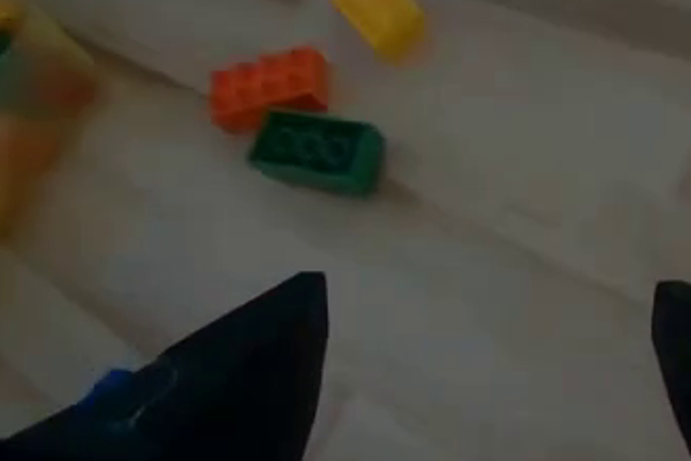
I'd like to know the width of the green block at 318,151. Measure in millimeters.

37 millimeters

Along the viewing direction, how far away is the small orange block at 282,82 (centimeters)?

36.3 centimeters

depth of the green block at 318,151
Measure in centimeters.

33.4 centimeters

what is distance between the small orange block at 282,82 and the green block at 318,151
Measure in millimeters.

54 millimeters

